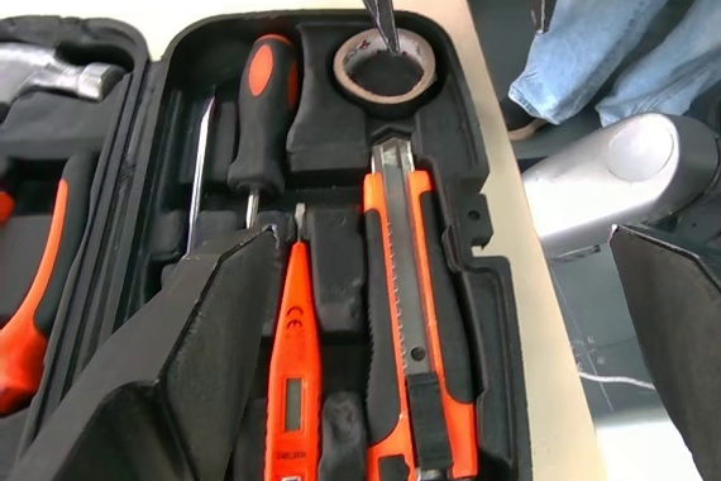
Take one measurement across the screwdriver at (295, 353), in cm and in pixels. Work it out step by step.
Real size ~ 1.6 cm
Endpoints: (271, 352), (320, 354)
Size in the image = sqrt((320 - 271)**2 + (354 - 352)**2) = 49 px
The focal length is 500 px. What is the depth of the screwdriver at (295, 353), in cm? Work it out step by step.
Depth = focal length * real size / size in the image = 500 * 1.6 / 49 = 16.3 cm
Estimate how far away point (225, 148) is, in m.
0.221
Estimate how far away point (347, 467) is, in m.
0.156
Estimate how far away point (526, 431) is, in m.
0.158
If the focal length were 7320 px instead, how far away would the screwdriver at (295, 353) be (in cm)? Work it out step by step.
Depth = focal length * real size / size in the image = 7320 * 1.6 / 49 = 239.0 cm
